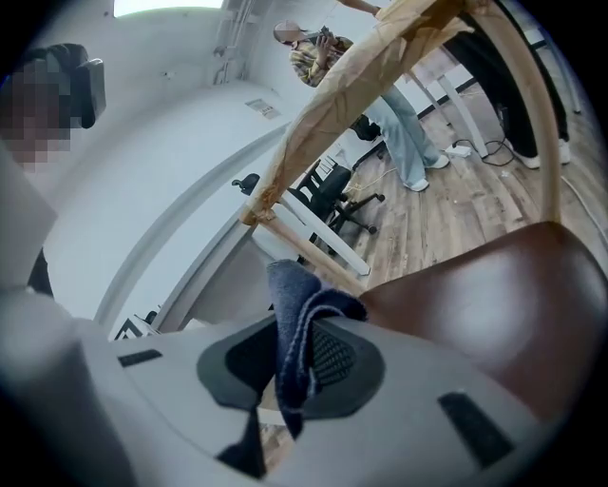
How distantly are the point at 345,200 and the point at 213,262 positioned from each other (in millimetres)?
1135

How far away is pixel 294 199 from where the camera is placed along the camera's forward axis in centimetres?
66.7

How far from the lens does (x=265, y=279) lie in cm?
149.8

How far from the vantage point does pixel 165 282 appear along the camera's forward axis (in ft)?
3.351

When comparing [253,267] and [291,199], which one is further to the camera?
[253,267]

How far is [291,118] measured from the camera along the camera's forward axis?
212.6cm

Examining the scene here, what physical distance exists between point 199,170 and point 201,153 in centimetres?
25.5

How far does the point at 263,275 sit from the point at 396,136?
164.6 cm

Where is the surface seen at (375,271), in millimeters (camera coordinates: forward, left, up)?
(772, -462, -164)

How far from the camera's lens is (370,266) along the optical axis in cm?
82.8

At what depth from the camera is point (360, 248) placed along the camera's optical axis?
1029 mm

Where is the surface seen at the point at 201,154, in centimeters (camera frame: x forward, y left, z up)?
(129.6, 107.1, 100.7)

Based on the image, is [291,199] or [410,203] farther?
[410,203]

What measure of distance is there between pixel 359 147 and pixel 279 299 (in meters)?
3.201

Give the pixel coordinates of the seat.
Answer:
[484,303]

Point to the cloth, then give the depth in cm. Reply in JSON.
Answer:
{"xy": [295, 329], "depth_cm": 8.2}

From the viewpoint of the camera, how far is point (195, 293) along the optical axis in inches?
16.01

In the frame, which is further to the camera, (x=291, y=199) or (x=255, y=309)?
(x=255, y=309)

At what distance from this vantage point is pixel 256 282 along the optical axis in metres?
1.443
